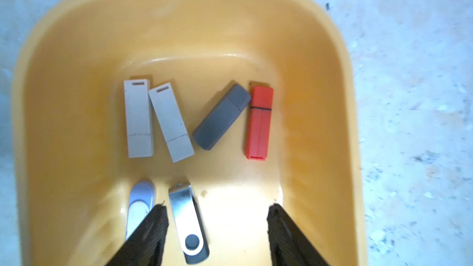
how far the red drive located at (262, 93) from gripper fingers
8.5 cm

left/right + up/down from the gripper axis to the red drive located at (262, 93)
right by 3.2 cm and up by 3.2 cm

